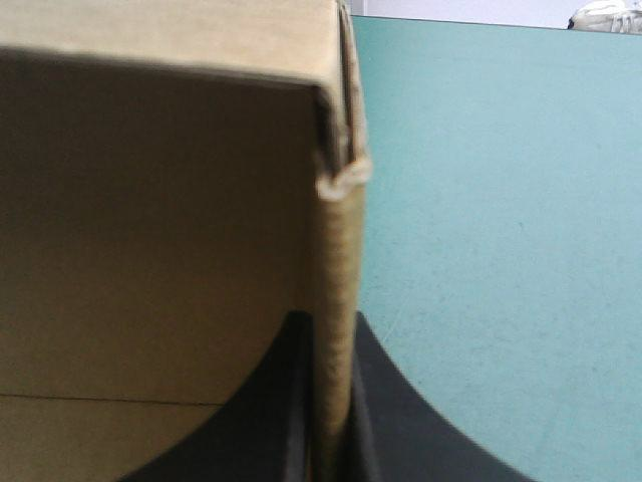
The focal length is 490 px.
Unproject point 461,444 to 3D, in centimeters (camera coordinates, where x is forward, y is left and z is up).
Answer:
(7.0, -2.0, -3.2)

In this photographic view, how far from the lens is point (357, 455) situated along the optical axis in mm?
68

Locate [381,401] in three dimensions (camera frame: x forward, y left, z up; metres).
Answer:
(0.081, -0.010, -0.030)

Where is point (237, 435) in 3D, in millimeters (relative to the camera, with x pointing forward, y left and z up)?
(70, 12, -31)

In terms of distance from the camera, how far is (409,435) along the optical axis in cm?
7.1

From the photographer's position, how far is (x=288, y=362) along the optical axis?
0.304 ft

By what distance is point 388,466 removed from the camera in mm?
62

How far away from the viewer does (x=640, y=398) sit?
0.222 meters

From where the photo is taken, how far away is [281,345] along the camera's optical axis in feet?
0.327

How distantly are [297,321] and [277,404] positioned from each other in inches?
1.31

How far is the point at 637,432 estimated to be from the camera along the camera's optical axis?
21.4cm

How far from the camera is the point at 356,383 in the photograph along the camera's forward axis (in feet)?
0.268

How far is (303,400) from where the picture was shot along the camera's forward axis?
81 mm
